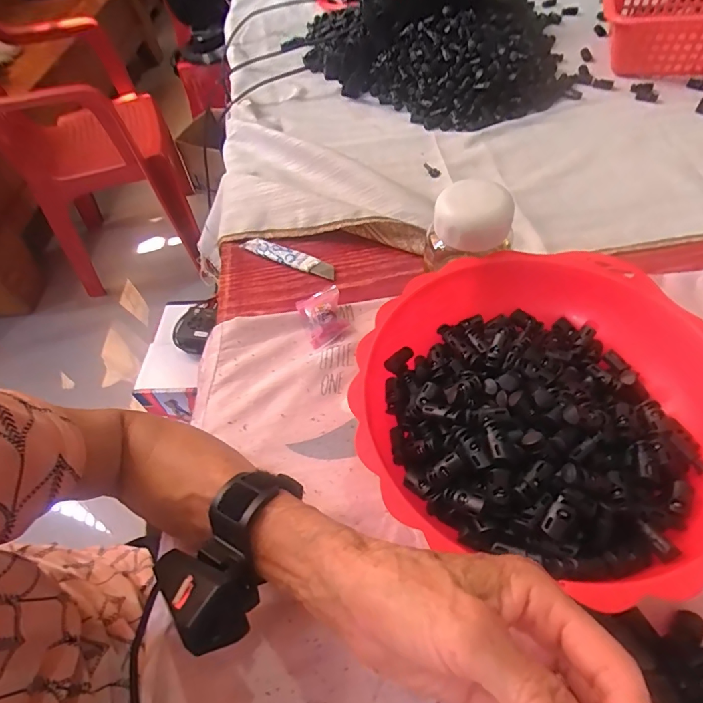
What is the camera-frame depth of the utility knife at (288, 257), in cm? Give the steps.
Edge pixels: (244, 242), (334, 273)
True span across the line of sight ~ 10.4 cm
Span in pixels = sqrt((334 - 244)**2 + (273 - 242)**2) = 95 px
Focal length ~ 430 px
Depth = focal length * true span / span in pixels = 430 * 10.4 / 95 = 47.1 cm
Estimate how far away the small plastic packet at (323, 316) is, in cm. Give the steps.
Edge pixels: (315, 293), (335, 340)
True span across the line of sight ~ 4.8 cm
Span in pixels = sqrt((335 - 315)**2 + (340 - 293)**2) = 51 px
Depth = focal length * true span / span in pixels = 430 * 4.8 / 51 = 40.5 cm
